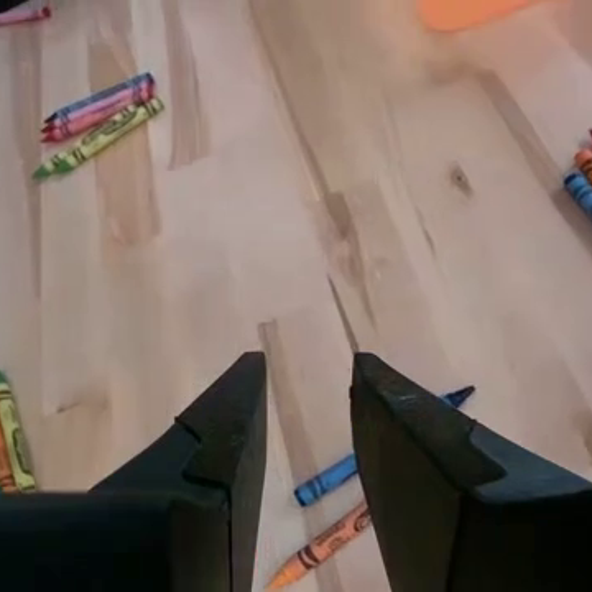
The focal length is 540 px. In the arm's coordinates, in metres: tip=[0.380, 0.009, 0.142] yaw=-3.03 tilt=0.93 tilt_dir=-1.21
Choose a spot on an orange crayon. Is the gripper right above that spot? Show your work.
Orange crayon: at (318, 553)
Going straight down, the gripper lands at: (401, 498)
Error right in the picture ≈ -0.037 m
Error up in the picture ≈ -0.021 m
Picture right, in the arm's axes = (cos(yaw), sin(yaw)) = (cos(-3.03), sin(-3.03)) = (-0.994, -0.111)
Picture up, in the arm's axes = (-sin(yaw), cos(yaw)) = (0.111, -0.994)
Move = error right × picture right + error up × picture up = -0.037 × (-0.994, -0.111) + (-0.021) × (0.111, -0.994) = (0.034, 0.025) m
New position = tip + move = (0.380, 0.009) + (0.034, 0.025) = (0.414, 0.034) m
Length of the move = √(0.034² + 0.025²) = 0.042 m
Lined up (within 0.02 m)? 0.042 ≥ 0.02, so no
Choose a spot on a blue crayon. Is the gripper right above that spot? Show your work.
Blue crayon: at (333, 477)
Going straight down, the gripper lands at: (401, 498)
Error right in the picture ≈ -0.028 m
Error up in the picture ≈ 0.009 m
Picture right, in the arm's axes = (cos(yaw), sin(yaw)) = (cos(-3.03), sin(-3.03)) = (-0.994, -0.111)
Picture up, in the arm's axes = (-sin(yaw), cos(yaw)) = (0.111, -0.994)
Move = error right × picture right + error up × picture up = -0.028 × (-0.994, -0.111) + 0.009 × (0.111, -0.994) = (0.029, -0.006) m
New position = tip + move = (0.380, 0.009) + (0.029, -0.006) = (0.409, 0.003) m
Length of the move = √(0.029² + (-0.006)²) = 0.030 m
Lined up (within 0.02 m)? 0.030 ≥ 0.02, so no
